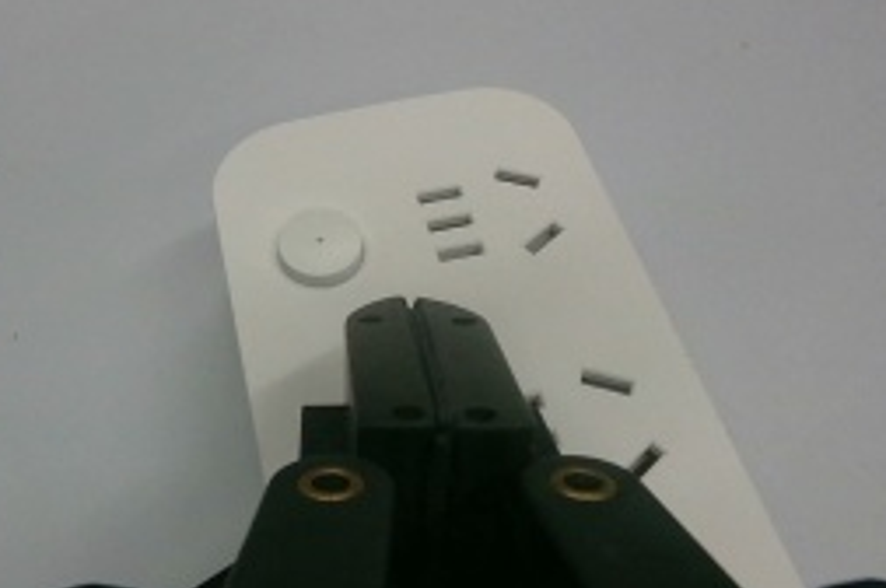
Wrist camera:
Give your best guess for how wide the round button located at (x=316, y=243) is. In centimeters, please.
1.4 centimeters

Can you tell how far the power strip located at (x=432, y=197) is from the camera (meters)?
0.133 meters

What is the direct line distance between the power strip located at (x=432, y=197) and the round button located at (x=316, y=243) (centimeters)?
2.3 centimeters

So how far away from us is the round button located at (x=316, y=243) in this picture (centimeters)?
12.6 centimeters

